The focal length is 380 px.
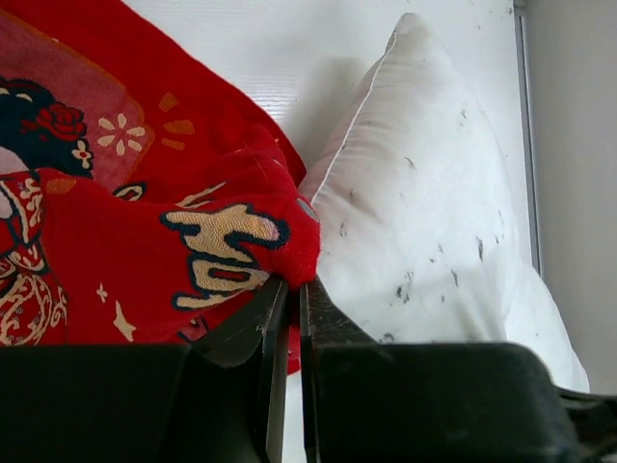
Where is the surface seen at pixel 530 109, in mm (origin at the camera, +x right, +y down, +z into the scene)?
(402, -233, 684)

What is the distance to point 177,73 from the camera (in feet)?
1.150

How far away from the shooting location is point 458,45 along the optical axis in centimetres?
57.7

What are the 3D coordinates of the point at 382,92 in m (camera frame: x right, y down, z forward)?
(0.059, -0.119, 0.310)

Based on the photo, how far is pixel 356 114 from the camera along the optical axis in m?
0.303

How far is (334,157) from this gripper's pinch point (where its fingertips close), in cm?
15.7

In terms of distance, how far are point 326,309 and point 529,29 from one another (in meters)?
0.796

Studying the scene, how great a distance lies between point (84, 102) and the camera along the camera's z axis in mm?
309

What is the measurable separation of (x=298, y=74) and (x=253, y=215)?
14.35 inches

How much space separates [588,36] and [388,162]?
58.7cm

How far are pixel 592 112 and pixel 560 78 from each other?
8.3cm

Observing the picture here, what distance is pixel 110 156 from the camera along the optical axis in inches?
12.41

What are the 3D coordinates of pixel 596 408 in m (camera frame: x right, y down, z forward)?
(0.191, 0.115, 0.250)

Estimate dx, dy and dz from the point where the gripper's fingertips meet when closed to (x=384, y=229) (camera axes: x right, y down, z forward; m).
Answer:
(0.055, -0.021, 0.106)

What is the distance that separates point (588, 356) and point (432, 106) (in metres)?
0.684

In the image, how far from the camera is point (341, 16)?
473 millimetres

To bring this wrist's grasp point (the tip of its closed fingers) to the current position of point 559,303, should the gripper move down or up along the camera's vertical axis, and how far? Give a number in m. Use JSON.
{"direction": "down", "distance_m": 0.115}

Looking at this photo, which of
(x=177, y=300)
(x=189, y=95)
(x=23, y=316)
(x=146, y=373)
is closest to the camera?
(x=146, y=373)

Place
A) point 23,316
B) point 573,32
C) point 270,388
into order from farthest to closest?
1. point 573,32
2. point 23,316
3. point 270,388

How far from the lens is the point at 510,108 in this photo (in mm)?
645

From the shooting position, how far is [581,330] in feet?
2.348

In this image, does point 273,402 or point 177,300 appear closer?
point 273,402

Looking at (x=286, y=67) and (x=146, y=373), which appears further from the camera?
(x=286, y=67)

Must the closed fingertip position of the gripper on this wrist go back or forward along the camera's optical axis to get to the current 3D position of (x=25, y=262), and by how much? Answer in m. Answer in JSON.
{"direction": "forward", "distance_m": 0.098}

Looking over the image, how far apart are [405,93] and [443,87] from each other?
0.039 meters

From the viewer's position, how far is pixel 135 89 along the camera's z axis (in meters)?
0.335

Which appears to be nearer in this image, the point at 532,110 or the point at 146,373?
the point at 146,373
